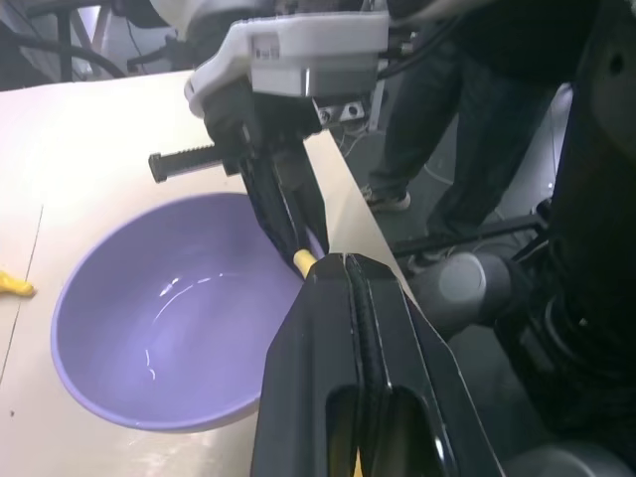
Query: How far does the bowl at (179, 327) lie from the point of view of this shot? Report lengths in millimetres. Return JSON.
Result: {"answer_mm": 214}
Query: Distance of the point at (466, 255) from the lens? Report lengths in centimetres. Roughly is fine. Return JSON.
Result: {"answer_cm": 49}
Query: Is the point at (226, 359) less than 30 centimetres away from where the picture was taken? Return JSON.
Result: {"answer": true}
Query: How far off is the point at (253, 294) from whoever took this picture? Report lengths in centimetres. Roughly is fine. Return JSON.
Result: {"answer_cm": 22}
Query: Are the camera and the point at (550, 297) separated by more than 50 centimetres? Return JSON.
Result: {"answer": false}
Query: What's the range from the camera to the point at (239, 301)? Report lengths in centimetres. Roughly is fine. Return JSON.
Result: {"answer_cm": 22}
